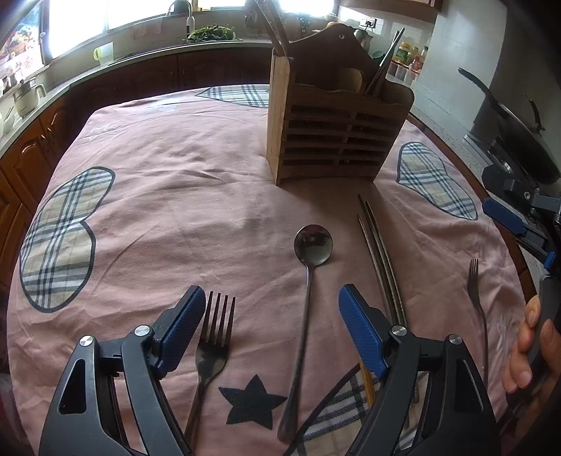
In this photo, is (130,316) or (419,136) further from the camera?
(419,136)

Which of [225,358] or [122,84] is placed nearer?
[225,358]

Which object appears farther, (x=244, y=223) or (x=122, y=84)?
(x=122, y=84)

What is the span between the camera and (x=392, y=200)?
245mm

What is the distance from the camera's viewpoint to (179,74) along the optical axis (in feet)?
2.908

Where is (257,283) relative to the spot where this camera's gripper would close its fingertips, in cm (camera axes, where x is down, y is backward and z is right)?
(0.8, -3.7, -1.0)

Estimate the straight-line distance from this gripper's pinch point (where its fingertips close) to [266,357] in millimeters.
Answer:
56

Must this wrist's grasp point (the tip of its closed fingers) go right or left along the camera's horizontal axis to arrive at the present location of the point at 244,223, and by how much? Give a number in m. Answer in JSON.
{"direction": "left", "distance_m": 0.023}

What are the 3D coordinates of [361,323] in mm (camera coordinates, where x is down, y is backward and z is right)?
(41, -83, 41)

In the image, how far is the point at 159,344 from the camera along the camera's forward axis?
64mm

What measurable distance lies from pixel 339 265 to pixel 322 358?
0.082 meters

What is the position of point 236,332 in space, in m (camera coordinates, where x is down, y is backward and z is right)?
(0.073, -0.143, -0.024)

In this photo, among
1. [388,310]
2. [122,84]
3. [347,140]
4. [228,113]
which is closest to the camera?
[388,310]

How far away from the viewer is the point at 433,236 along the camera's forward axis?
21.6 centimetres

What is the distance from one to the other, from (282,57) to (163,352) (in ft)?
0.706

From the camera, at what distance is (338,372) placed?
0.426ft

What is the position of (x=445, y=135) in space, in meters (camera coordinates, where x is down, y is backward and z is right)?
(-0.230, -0.361, 0.429)

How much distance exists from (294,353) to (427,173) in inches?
14.05

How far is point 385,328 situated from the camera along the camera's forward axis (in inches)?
2.87

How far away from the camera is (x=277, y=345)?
0.462ft

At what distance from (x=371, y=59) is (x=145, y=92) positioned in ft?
4.063

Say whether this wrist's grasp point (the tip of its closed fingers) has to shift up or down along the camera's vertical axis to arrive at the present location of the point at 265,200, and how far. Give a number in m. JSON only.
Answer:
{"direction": "up", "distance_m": 0.065}

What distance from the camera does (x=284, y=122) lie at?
17.6cm

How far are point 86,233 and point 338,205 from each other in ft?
0.910

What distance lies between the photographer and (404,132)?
377 mm

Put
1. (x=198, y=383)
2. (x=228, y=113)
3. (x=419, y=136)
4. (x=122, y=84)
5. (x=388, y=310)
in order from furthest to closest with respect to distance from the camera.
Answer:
(x=122, y=84)
(x=419, y=136)
(x=228, y=113)
(x=388, y=310)
(x=198, y=383)

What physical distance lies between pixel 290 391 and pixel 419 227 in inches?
9.09
